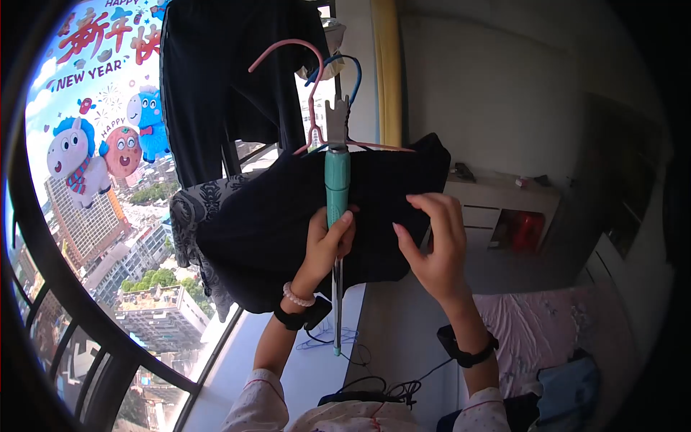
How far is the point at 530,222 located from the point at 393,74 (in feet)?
7.627

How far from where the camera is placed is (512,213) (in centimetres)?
196.1

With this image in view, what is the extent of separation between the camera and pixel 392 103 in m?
1.135

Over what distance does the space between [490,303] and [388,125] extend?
1.260 m

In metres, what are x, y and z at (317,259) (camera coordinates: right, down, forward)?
(-0.035, 0.063, 0.293)

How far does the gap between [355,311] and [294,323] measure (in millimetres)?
955

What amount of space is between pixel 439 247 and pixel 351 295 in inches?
45.24

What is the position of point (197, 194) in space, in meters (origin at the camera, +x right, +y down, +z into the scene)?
(-0.176, -0.023, 0.223)

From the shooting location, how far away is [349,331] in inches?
41.94

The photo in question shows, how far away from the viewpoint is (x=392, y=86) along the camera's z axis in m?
1.096

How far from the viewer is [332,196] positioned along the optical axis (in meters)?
0.269

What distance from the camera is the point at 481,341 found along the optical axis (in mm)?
235

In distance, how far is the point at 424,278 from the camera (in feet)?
0.779

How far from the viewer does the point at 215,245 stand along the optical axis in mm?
288

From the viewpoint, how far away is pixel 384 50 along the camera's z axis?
3.322 ft

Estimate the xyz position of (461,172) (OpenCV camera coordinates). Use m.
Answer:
(1.125, -0.384, 1.889)
